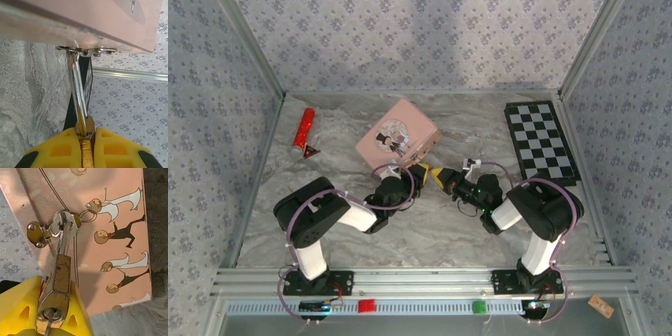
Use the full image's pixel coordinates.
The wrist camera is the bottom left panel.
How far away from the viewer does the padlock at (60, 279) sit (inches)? About 4.2 in.
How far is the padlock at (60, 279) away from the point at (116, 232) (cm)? The distance is about 8.3 cm.
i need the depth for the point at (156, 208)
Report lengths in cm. It's 24.0 cm away.
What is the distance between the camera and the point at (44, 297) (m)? 0.104 m, roughly.
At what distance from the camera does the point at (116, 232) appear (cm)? The camera is 17.8 cm from the point at (116, 232).
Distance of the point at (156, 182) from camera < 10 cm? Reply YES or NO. NO.
